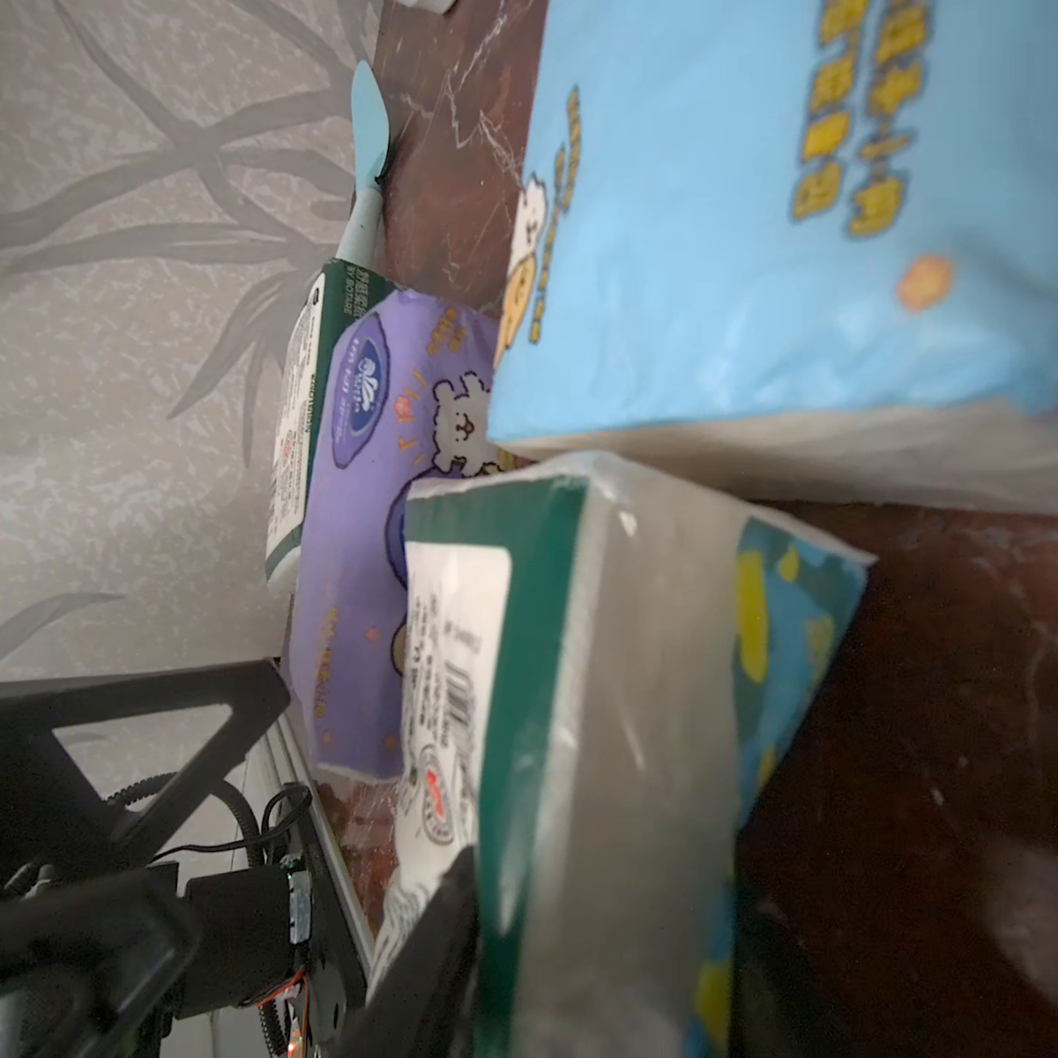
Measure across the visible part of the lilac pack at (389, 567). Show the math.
Real size ≈ 13.1 cm
Opposite edges: (357, 775), (433, 297)
Apparent size = √((433 − 357)² + (775 − 297)²) = 484 px
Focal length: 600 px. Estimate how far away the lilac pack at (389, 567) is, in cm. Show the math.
Distance = focal length × real size / apparent size = 600 × 13.1 / 484 = 16.2 cm
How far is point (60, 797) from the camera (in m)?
0.162
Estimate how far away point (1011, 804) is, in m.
0.088
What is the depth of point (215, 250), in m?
0.546
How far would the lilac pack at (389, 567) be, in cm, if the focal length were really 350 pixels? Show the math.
Distance = focal length × real size / apparent size = 350 × 13.1 / 484 = 9.5 cm
